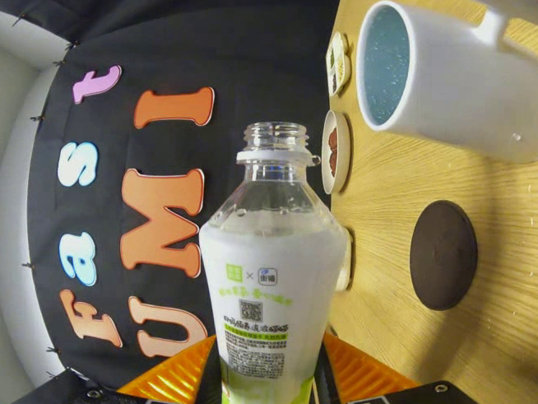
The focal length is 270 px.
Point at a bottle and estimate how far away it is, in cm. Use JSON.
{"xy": [273, 239], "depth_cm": 8.6}
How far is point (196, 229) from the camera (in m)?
0.76
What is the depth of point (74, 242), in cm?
85.4
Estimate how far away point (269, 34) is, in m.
0.75
